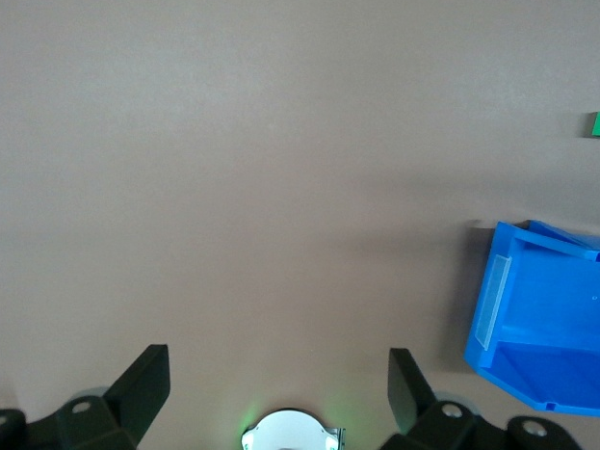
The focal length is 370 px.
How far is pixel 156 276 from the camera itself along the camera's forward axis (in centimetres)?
63.5

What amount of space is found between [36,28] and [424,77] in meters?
0.571

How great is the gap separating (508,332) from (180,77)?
67.3 cm

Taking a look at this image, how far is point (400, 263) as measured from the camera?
1.989 feet

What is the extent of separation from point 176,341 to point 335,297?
29.5 centimetres

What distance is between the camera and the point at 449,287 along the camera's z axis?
2.007 ft

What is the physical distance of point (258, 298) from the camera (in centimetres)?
63.4

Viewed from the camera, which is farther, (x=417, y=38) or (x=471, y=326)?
(x=471, y=326)

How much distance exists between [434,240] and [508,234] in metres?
0.104

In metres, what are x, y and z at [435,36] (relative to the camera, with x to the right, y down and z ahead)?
(0.192, -0.266, 0.526)

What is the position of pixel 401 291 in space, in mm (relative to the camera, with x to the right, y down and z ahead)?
(168, 111, 618)

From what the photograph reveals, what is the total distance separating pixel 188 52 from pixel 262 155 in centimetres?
18.2

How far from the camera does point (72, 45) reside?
0.553m

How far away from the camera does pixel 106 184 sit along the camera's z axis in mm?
599

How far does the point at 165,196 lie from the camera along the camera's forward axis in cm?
59.9

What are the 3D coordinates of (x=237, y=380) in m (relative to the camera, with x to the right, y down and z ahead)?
(-0.114, 0.284, 0.676)

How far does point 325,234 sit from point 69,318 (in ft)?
1.576

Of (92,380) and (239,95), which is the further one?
(92,380)

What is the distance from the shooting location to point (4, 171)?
603 millimetres

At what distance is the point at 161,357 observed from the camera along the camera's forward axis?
144 millimetres

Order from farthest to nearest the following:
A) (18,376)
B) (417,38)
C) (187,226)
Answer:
(18,376) > (187,226) > (417,38)

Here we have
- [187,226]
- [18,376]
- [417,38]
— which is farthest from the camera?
[18,376]

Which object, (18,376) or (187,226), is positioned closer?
(187,226)
